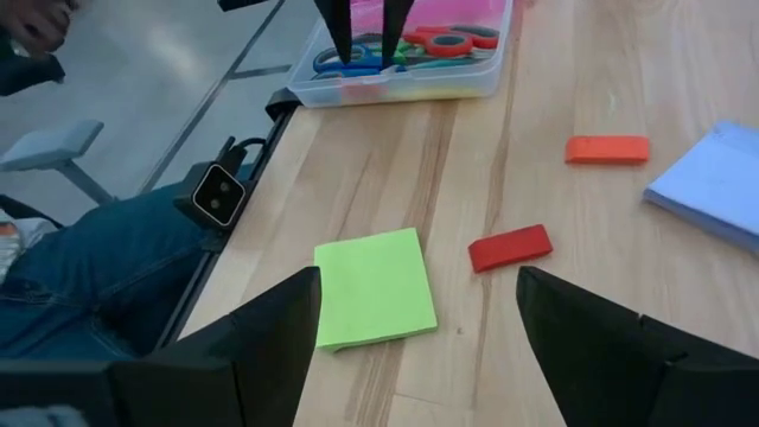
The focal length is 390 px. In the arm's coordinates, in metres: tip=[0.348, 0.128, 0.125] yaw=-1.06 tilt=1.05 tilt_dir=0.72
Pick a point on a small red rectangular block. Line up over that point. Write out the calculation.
Small red rectangular block: pixel (520, 244)
Spot straight below the gripper: (485, 391)
Offset right in the picture ≈ 0.037 m
Offset up in the picture ≈ 0.082 m
Picture right, in the arm's axes = (cos(yaw), sin(yaw)) = (cos(-1.06), sin(-1.06)) = (0.489, -0.872)
Picture up, in the arm's axes = (-sin(yaw), cos(yaw)) = (0.872, 0.489)
Move = offset right × picture right + offset up × picture up = 0.037 × (0.489, -0.872) + 0.082 × (0.872, 0.489) = (0.090, 0.008) m
New position = tip + move = (0.348, 0.128) + (0.090, 0.008) = (0.438, 0.136) m
Distance to move = √(0.090² + 0.008²) = 0.090 m
Lined up to begin with (within 0.02 m)? 0.090 ≥ 0.02, so no
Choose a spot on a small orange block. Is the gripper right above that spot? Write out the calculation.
Small orange block: pixel (601, 150)
Spot straight below the gripper: (485, 391)
Offset right in the picture ≈ 0.104 m
Offset up in the picture ≈ 0.143 m
Picture right, in the arm's axes = (cos(yaw), sin(yaw)) = (cos(-1.06), sin(-1.06)) = (0.489, -0.872)
Picture up, in the arm's axes = (-sin(yaw), cos(yaw)) = (0.872, 0.489)
Move = offset right × picture right + offset up × picture up = 0.104 × (0.489, -0.872) + 0.143 × (0.872, 0.489) = (0.176, -0.021) m
New position = tip + move = (0.348, 0.128) + (0.176, -0.021) = (0.524, 0.107) m
Distance to move = √(0.176² + (-0.021)²) = 0.177 m
Lined up (within 0.02 m)? 0.177 ≥ 0.02, so no
